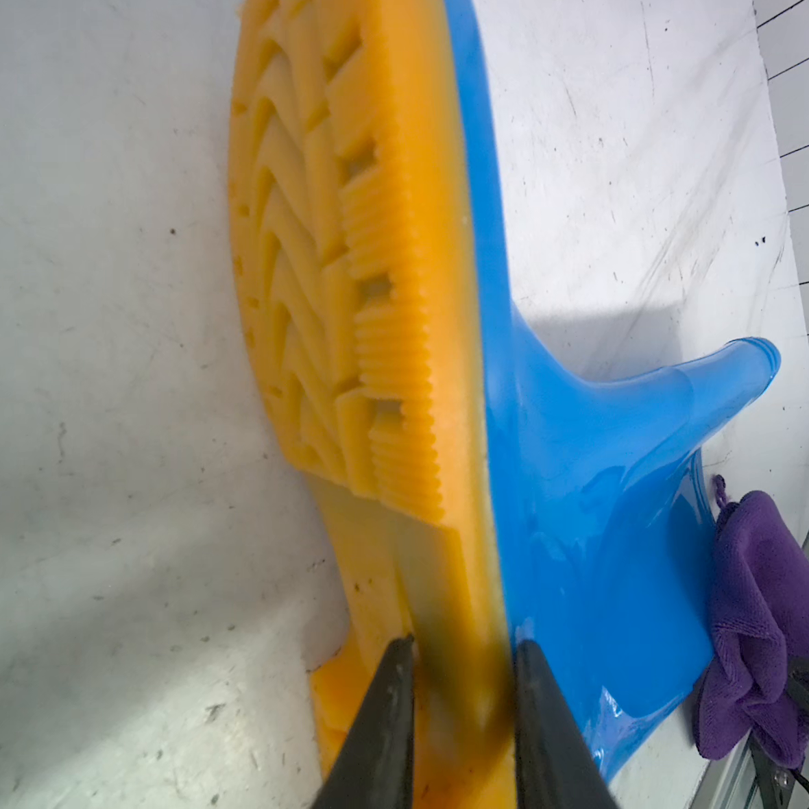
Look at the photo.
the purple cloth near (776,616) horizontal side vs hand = right
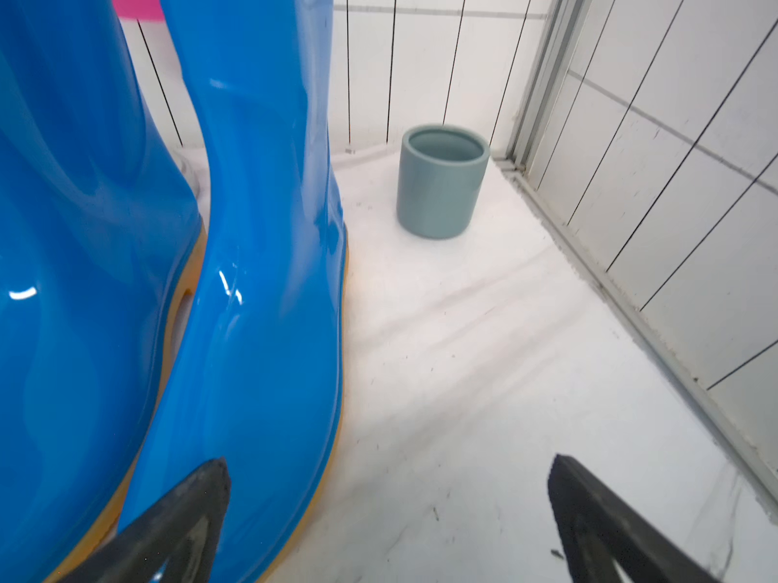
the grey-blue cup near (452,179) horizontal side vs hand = right
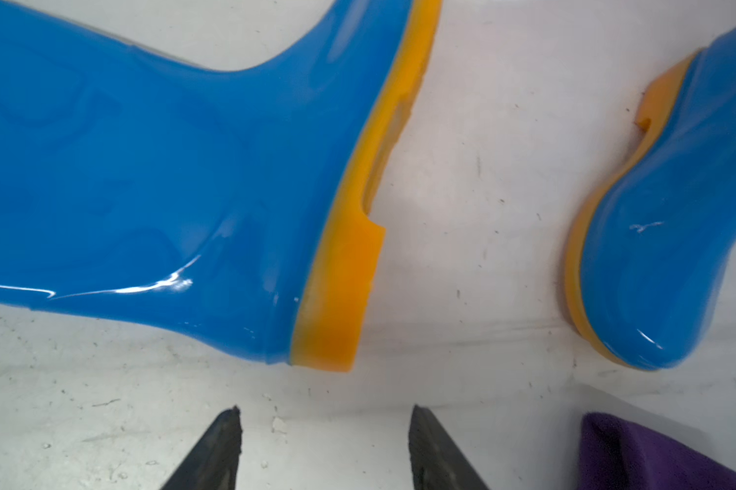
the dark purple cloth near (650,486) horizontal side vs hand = right
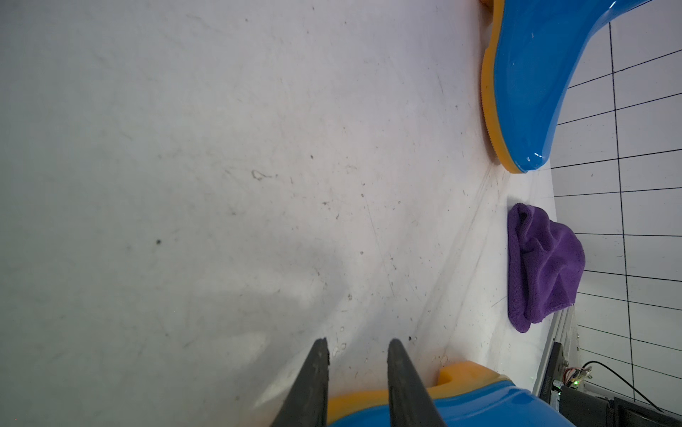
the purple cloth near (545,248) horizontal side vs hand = right
